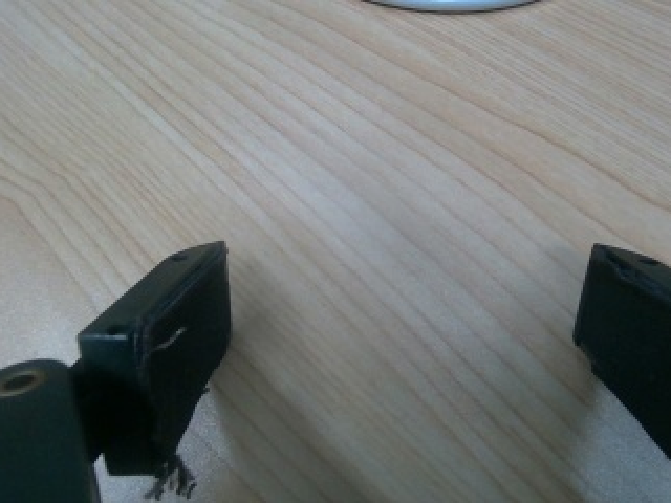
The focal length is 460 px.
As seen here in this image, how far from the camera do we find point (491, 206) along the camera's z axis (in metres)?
0.122

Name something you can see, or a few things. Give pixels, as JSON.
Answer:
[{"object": "base ring", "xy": [449, 5]}]

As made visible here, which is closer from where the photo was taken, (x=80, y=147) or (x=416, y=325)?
(x=416, y=325)

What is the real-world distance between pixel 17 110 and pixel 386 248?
0.125m

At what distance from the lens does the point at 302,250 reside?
0.391 feet

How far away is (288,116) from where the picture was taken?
0.140 meters

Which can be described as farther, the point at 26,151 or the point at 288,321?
the point at 26,151

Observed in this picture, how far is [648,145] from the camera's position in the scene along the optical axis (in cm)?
12.9

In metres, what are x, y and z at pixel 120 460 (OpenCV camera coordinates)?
(-0.031, 0.030, 0.068)

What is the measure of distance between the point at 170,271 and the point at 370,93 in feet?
0.302

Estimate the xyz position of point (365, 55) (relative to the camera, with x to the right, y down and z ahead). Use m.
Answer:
(0.010, -0.065, 0.151)

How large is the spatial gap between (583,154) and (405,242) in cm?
6.0

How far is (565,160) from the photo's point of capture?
0.128m

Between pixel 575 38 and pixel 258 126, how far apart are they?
11.3cm

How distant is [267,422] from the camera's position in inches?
3.95

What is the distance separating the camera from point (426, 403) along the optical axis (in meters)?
0.100

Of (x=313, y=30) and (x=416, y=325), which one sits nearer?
(x=416, y=325)

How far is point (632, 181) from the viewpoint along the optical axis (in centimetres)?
12.4
